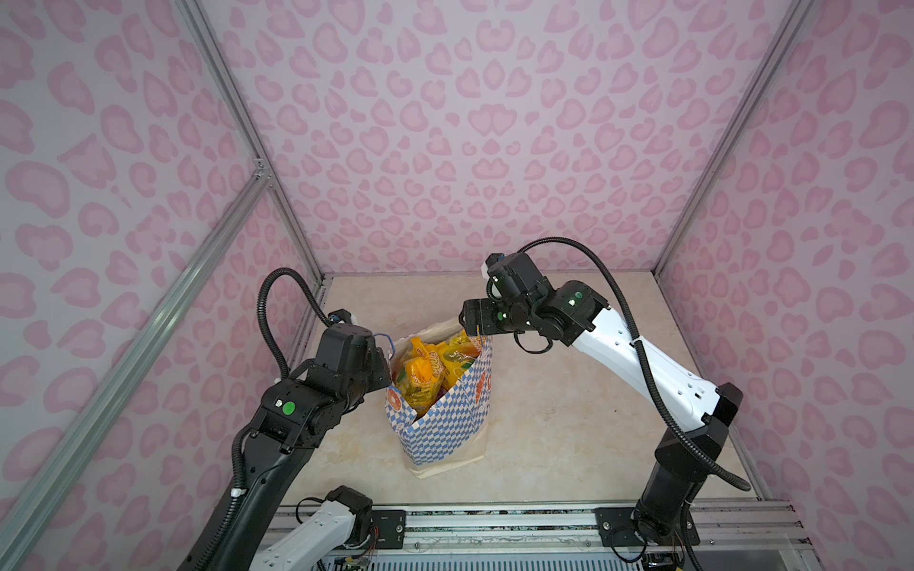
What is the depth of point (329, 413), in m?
0.438
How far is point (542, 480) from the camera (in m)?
0.816
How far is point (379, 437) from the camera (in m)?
0.880
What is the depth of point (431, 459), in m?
0.734
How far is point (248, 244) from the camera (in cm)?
90.2
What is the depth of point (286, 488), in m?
0.424
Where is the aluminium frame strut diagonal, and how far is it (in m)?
(212, 238), 0.750 m
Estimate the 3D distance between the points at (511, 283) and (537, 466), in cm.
51.8
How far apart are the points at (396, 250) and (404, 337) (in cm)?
51.4
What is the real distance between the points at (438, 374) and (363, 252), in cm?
62.1
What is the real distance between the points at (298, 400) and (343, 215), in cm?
78.0
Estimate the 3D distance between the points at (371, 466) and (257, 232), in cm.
66.3
